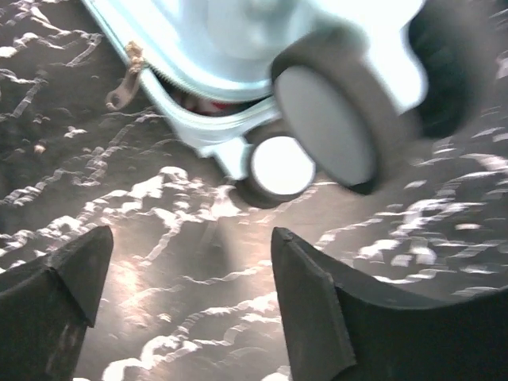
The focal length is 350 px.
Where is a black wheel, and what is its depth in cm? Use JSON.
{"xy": [448, 32], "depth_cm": 9.2}
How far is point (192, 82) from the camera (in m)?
0.172
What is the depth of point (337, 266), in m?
0.097
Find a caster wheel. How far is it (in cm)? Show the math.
Pixel: (279, 166)
Edges: (251, 146), (292, 199)
Span in the image = √((292 - 251)² + (199 - 146)²) = 67 px
Actual span ≈ 5.1 cm
Depth = focal length × actual span / span in the image = 350 × 5.1 / 67 = 26.6 cm
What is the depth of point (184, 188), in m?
0.308
